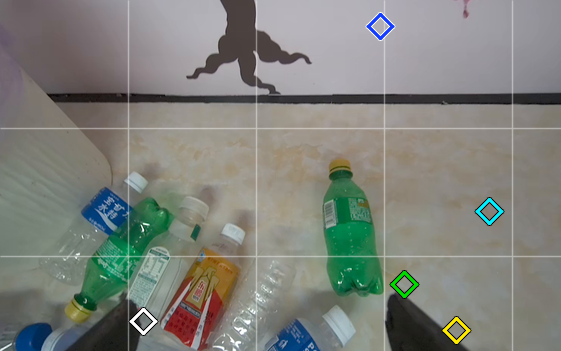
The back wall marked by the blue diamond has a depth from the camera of 16.2 inches.
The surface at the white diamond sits 11.0 inches from the camera.
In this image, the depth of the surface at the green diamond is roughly 13.0 inches.
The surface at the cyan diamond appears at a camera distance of 14.3 inches.
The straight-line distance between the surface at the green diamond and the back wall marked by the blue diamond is 14.1 inches.
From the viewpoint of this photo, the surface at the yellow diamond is 12.0 inches away.
